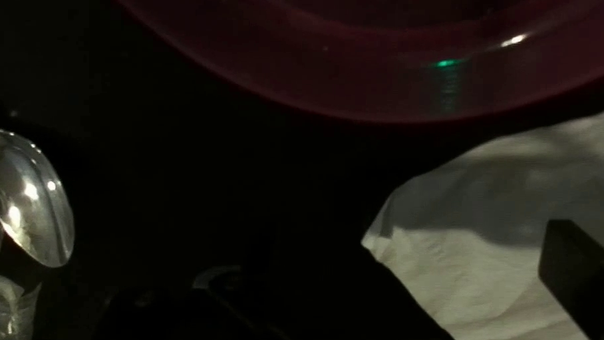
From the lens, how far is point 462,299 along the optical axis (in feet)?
0.67

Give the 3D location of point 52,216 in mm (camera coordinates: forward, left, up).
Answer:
(185, 93, -18)

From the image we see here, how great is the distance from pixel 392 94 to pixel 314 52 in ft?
0.08

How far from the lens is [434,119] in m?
0.13

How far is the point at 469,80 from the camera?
133 millimetres

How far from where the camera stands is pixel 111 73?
167mm

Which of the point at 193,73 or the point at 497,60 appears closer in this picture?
the point at 497,60

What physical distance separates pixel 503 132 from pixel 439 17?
46 mm

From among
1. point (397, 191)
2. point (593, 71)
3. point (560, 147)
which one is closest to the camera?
point (593, 71)

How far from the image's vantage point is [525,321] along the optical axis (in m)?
0.20

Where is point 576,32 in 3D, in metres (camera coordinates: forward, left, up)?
(0.123, -0.070, 0.035)

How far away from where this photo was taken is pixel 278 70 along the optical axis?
139 millimetres

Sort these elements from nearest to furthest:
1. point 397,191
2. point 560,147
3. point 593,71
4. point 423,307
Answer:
point 593,71 < point 560,147 < point 397,191 < point 423,307

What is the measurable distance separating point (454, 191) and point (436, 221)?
1.6 centimetres

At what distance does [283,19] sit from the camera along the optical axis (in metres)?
0.14

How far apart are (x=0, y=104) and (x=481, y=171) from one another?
172 mm

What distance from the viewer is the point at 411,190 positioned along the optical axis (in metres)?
0.17

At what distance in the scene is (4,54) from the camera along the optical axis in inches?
6.64

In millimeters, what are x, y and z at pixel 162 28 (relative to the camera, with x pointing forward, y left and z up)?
(131, 37, 37)

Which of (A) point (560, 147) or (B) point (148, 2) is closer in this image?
(B) point (148, 2)

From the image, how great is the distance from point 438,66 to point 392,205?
0.06 meters

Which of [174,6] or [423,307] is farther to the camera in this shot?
[423,307]

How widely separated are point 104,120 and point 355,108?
0.313ft
